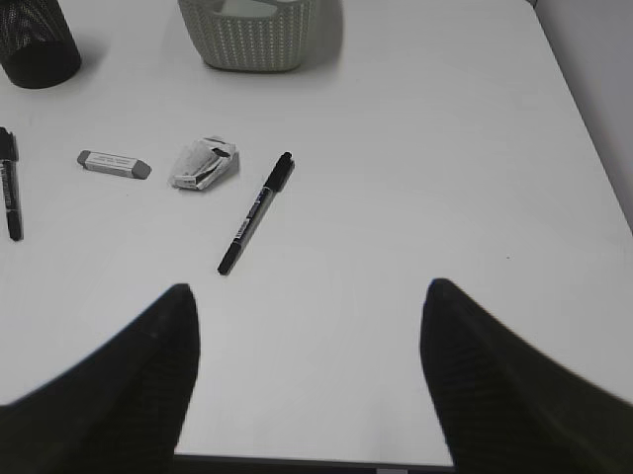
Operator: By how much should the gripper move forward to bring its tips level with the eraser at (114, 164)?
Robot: around 33.4 cm
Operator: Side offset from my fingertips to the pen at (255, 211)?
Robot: 4.5 cm left
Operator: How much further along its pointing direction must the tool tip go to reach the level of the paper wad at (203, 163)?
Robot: around 32.2 cm
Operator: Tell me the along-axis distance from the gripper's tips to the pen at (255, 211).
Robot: around 28.6 cm
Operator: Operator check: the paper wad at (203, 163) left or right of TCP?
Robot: left
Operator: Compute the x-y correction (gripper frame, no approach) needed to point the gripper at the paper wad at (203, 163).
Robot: 9.4 cm left / 6.2 cm down
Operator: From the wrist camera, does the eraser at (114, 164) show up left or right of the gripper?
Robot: left
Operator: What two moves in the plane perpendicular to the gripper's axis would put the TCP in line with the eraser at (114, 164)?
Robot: 17.7 cm left / 6.6 cm down
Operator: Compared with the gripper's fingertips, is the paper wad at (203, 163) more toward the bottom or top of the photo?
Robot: top
